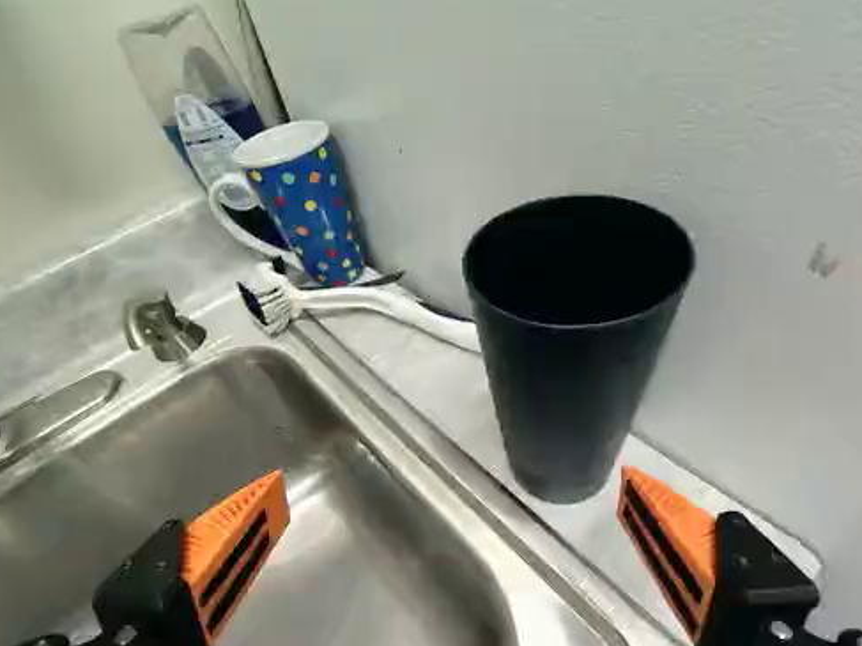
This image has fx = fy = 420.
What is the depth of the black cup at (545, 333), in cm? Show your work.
True size ≈ 7.9 cm
Edge pixels: (472, 304), (649, 375)
Size in pixels = √((649 - 472)² + (375 - 304)²) = 191 px
Distance from the camera = focal length · true size / size in pixels = 420 · 7.9 / 191 = 17.4 cm
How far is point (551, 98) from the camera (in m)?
0.200
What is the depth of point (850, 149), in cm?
13.0
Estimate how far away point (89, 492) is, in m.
0.402
